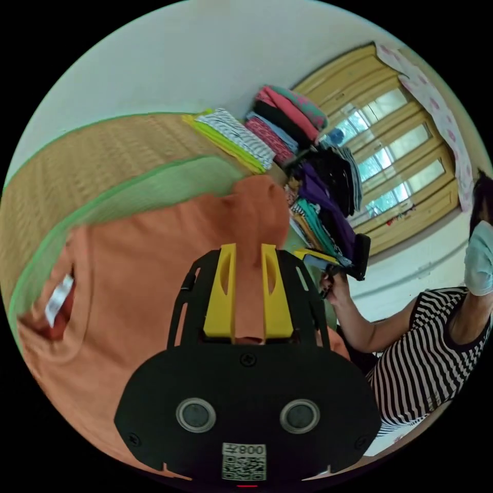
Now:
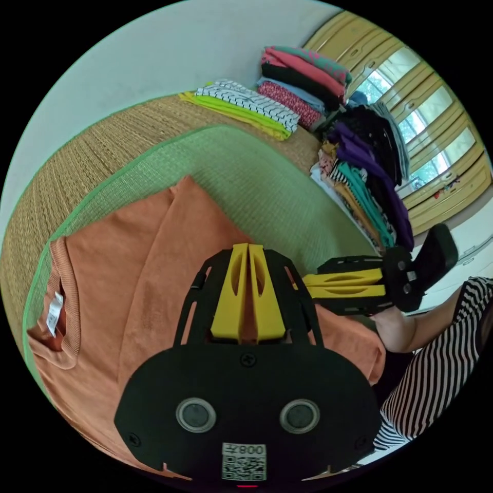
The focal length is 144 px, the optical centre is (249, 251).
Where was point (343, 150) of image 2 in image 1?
[304, 189]
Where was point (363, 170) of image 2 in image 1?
[317, 205]
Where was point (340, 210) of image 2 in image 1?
[296, 234]
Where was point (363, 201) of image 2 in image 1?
[315, 228]
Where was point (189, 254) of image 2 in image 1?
[192, 256]
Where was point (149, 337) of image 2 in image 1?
[160, 316]
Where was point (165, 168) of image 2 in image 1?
[172, 187]
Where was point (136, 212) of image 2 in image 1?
[153, 219]
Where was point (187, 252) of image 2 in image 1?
[191, 255]
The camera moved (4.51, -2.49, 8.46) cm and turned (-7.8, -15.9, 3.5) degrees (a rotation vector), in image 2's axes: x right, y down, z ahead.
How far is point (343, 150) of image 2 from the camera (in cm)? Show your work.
In image 1: (304, 189)
Lens distortion: too large to triangulate
Depth by eye ~ 27.2 cm
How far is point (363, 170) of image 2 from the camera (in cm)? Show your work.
In image 1: (317, 205)
Lens distortion: too large to triangulate
Depth by eye ~ 27.7 cm
